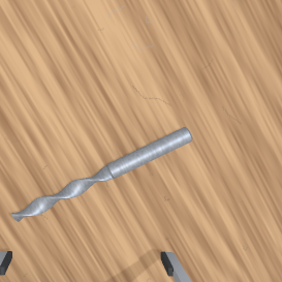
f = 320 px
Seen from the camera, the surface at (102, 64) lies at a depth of 15.2 cm.
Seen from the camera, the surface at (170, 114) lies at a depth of 16.1 cm.
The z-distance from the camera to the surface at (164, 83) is 15.9 cm.
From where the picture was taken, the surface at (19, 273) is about 15.8 cm away.
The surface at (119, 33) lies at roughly 15.2 cm from the camera.
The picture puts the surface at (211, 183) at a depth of 17.0 cm.
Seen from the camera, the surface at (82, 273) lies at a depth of 16.4 cm.
